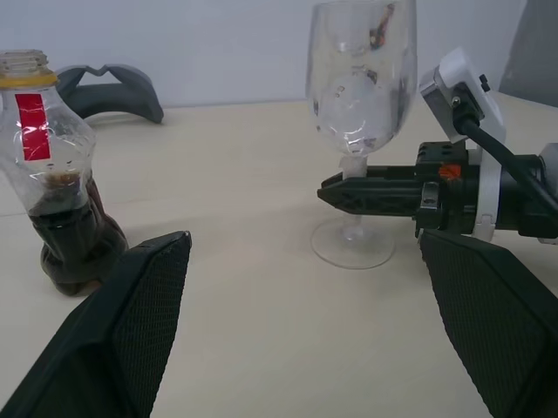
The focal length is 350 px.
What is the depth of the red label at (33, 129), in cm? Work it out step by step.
Real span ≈ 3.6 cm
Endpoints: (29, 94), (38, 159)
Span in pixels = √((38 − 29)² + (159 − 94)²) = 66 px
Distance = focal length × real span / span in pixels = 350 × 3.6 / 66 = 19.1 cm
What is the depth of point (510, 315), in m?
0.065
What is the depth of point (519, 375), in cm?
6.3
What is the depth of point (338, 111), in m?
0.223
